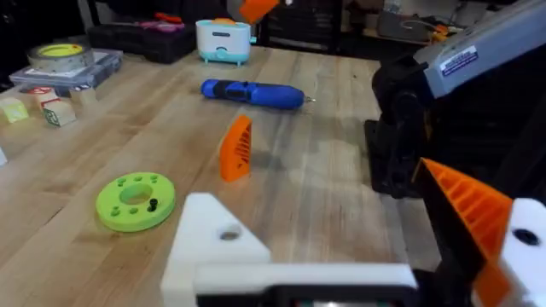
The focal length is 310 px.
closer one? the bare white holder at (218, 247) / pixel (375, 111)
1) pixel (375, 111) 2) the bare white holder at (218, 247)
2) the bare white holder at (218, 247)
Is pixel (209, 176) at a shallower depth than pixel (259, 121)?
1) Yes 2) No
1) Yes
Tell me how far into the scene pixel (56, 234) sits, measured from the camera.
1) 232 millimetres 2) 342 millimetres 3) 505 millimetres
2) 342 millimetres
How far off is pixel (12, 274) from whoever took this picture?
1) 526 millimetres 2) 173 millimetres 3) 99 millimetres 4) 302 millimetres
4) 302 millimetres
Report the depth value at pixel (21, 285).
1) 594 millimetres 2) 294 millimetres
2) 294 millimetres
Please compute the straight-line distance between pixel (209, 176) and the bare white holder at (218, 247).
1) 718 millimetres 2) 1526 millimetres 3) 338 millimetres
3) 338 millimetres
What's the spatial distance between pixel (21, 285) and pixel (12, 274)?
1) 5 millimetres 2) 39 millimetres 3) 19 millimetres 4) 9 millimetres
3) 19 millimetres
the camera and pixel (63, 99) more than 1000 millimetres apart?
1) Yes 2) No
2) No
